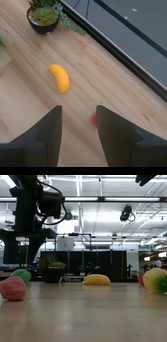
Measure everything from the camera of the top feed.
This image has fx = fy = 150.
quick q: the spot at (91, 43) under 1 metre from the cam?
yes

Quick one: depth of the yellow banana near (60, 77) (meters)? A rough figure will do.
about 0.42 metres

Pick the nearer of the spot at (141, 36) and the spot at (47, 20).
the spot at (47, 20)

Say whether the spot at (22, 89) is located less than 0.18 metres from the camera that shot this.
no

Which is the more distant of the spot at (51, 151) and the spot at (31, 24)?
the spot at (31, 24)

Is it more than 0.83 metres from the camera to the spot at (140, 102)?
no

Q: distance between the yellow banana near (60, 77) and the spot at (91, 43) (meters)? A rough figure will do.
about 0.18 metres

The spot at (31, 24) from the spot at (140, 102), distance (meters)? A rough figure will do.
about 0.41 metres

